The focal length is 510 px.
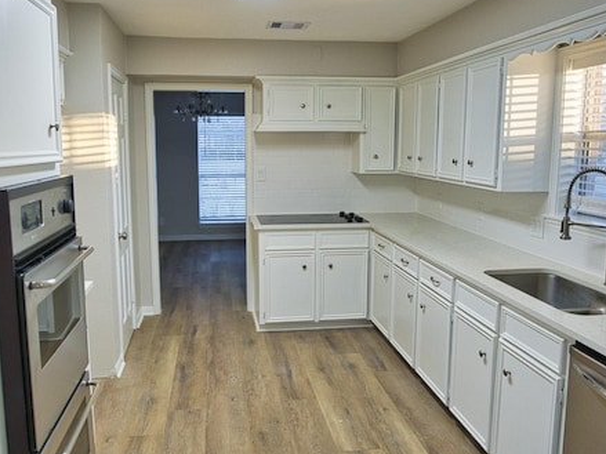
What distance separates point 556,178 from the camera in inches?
113

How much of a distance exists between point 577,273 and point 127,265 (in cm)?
316

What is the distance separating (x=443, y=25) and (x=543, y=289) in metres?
2.09

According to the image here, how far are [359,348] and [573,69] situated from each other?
243 cm

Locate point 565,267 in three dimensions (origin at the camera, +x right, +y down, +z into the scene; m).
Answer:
(1.37, 0.21, 2.71)

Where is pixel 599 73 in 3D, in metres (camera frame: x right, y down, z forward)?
(1.50, -0.77, 2.60)

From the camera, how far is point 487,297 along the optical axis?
2.44 metres

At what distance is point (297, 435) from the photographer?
9.28 ft

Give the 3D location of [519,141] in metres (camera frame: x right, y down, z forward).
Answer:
(1.20, -0.48, 2.86)

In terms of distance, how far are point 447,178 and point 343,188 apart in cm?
141

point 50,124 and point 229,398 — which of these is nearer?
point 50,124

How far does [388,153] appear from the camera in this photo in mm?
4495

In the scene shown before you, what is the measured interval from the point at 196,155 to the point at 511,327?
6.83 meters

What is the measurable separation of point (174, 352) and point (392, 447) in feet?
6.27

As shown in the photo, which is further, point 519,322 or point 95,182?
point 95,182

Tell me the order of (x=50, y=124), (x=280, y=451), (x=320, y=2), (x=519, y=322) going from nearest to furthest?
(x=50, y=124) → (x=519, y=322) → (x=280, y=451) → (x=320, y=2)

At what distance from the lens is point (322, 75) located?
448 centimetres

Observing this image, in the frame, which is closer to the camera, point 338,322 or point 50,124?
point 50,124

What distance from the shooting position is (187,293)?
5.51 m

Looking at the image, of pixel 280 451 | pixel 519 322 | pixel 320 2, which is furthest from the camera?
pixel 320 2

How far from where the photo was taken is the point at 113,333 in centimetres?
346

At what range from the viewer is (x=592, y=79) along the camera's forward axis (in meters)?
2.64

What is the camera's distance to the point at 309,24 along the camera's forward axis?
381 cm
